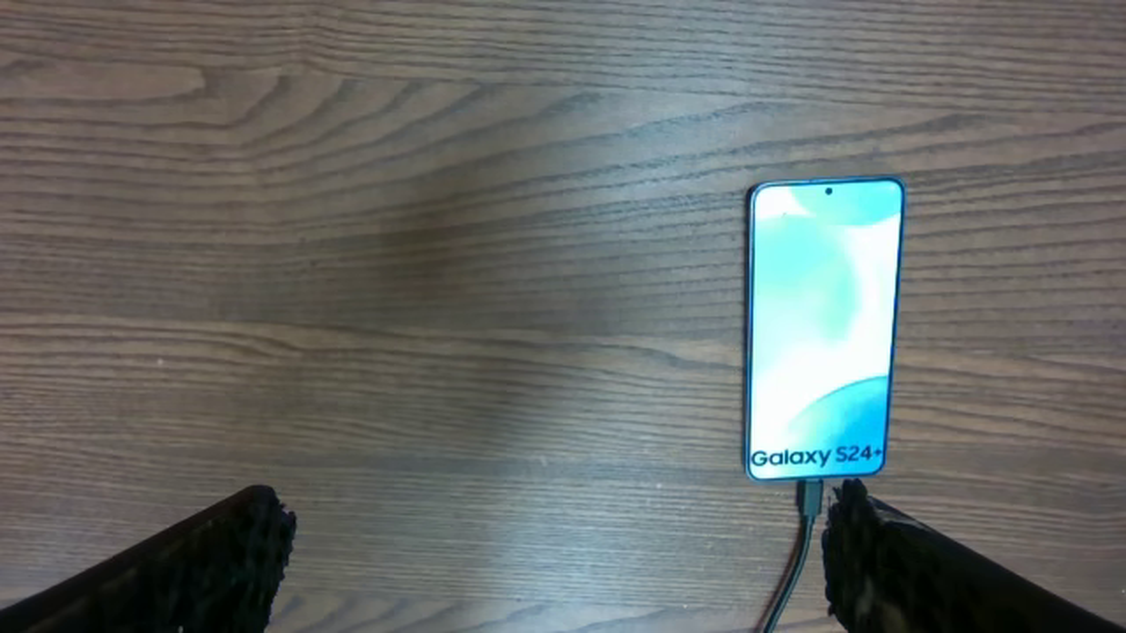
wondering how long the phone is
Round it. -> Physically, the phone is about 6 inches in length.
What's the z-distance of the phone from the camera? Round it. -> The phone lies at roughly 11 inches from the camera.
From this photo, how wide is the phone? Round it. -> From the image, the width of the phone is estimated at 3 inches.
